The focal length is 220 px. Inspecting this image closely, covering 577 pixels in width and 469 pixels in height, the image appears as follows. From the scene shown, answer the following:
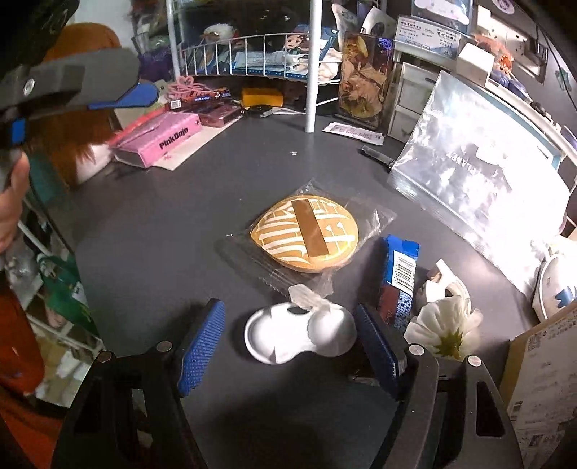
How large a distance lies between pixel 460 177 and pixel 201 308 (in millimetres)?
263

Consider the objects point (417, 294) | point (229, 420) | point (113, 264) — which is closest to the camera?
point (229, 420)

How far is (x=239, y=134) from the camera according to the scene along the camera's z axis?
0.275 metres

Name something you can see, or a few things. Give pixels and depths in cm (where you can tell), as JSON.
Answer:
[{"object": "dark desk", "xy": [152, 230], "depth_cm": 17.2}, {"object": "large clear bag", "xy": [479, 188]}, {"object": "blue snack bar", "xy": [398, 277], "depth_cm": 12.8}, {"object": "white flower", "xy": [449, 332], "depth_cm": 9.1}, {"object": "pink box", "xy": [158, 138], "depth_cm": 22.4}, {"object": "small white glossy case", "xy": [299, 336], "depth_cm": 11.1}]

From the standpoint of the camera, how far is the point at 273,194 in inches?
7.69

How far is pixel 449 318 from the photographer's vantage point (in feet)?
0.308

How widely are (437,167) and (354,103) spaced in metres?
0.184

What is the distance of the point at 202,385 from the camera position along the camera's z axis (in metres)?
0.103

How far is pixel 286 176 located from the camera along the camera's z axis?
8.35 inches

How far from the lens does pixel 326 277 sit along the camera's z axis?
0.138 m

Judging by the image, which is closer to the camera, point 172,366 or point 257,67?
point 172,366

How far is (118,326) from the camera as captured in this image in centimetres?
11.9

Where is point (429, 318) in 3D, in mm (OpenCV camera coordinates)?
(78, 40, 100)

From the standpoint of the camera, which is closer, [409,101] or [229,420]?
[229,420]

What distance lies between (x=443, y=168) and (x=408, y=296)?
0.495 ft

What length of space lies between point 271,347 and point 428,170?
21.6 centimetres

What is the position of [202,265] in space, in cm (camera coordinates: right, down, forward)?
(-6.1, 1.4, 15.2)

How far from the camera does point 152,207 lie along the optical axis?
0.190 metres
